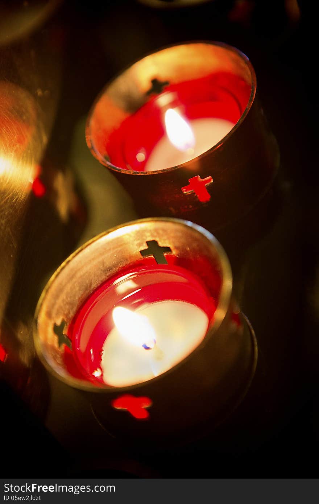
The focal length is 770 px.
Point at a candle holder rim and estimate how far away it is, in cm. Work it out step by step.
Pixel: (209, 333)
Endpoints: (44, 365), (224, 250)
Span in the image = √((224 - 44)² + (365 - 250)²) = 214 px
Actual span ≈ 6.0 cm
Distance from the camera = focal length · actual span / span in the image = 770 · 6.0 / 214 = 21.6 cm
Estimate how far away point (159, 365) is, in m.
0.248
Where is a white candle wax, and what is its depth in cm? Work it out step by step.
Pixel: (166, 348)
Endpoints: (103, 377), (203, 311)
Span in the image = √((203 - 103)² + (377 - 311)²) = 120 px
Actual span ≈ 4.0 cm
Distance from the camera = focal length · actual span / span in the image = 770 · 4.0 / 120 = 25.7 cm
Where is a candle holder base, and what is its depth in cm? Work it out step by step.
Pixel: (199, 422)
Endpoints: (125, 449), (255, 369)
Span in the image = √((255 - 125)² + (449 - 369)²) = 153 px
Actual span ≈ 4.5 cm
Distance from the camera = focal length · actual span / span in the image = 770 · 4.5 / 153 = 22.6 cm
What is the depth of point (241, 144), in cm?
24.9
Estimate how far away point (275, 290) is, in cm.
25.8
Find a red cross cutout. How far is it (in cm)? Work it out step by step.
Pixel: (133, 405)
Endpoints: (112, 400), (148, 412)
Span in the image = √((148 - 112)² + (412 - 400)²) = 38 px
Actual span ≈ 1.0 cm
Distance from the camera = focal length · actual span / span in the image = 770 · 1.0 / 38 = 20.3 cm
